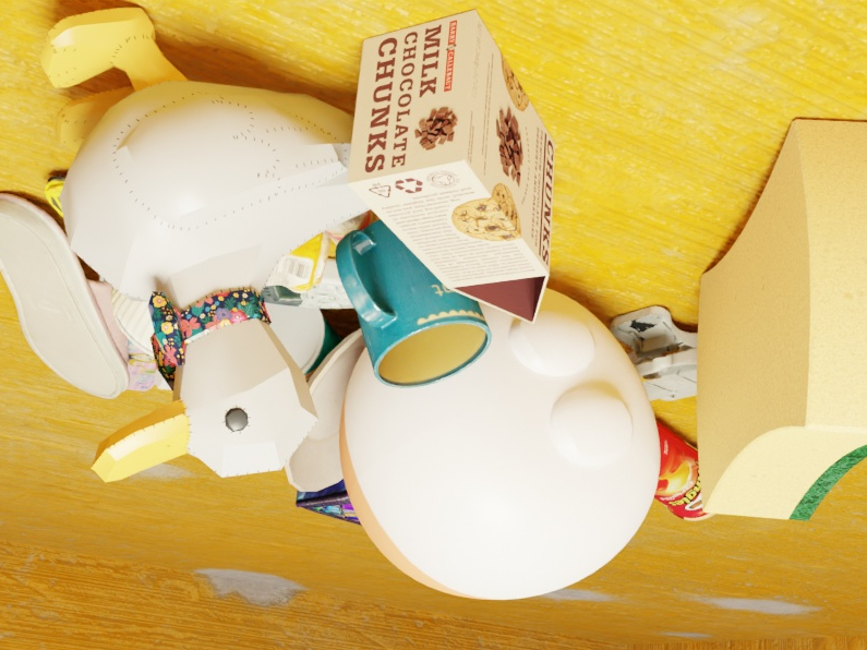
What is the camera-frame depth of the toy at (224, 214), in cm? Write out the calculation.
Edges: (140, 8), (197, 459)
Real size across the view ≈ 26.2 cm
Size in pixels = √((197 − 140)² + (459 − 8)²) = 455 px
Focal length ≈ 1000 px
Depth = focal length × real size / size in pixels = 1000 × 26.2 / 455 = 57.6 cm
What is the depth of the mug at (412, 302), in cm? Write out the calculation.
Edges: (377, 220), (439, 379)
Real size across the view ≈ 11.9 cm
Size in pixels = √((439 − 377)² + (379 − 220)²) = 171 px
Depth = focal length × real size / size in pixels = 1000 × 11.9 / 171 = 69.6 cm
